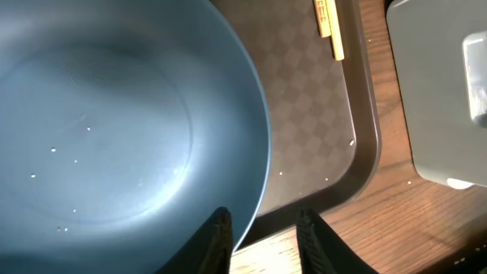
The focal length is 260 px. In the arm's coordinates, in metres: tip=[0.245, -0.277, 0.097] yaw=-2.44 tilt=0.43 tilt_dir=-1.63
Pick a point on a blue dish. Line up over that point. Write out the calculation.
Blue dish: pixel (135, 128)
Spot straight below the gripper: (223, 164)
Gap right in the image ≈ -0.053 m
Gap up in the image ≈ 0.021 m
Image right, in the arm's axes = (cos(yaw), sin(yaw)) = (cos(-2.44), sin(-2.44)) = (-0.764, -0.645)
Image up, in the arm's axes = (-sin(yaw), cos(yaw)) = (0.645, -0.764)
Move = gap right * image right + gap up * image up = -0.053 * (-0.764, -0.645) + 0.021 * (0.645, -0.764) = (0.054, 0.018) m
Goal = tip + move = (0.245, -0.277) + (0.054, 0.018) = (0.299, -0.259) m
Distance to move = sqrt(0.054^2 + 0.018^2) = 0.057 m
Lined up to begin with (within 0.02 m)? 0.057 >= 0.02, so no
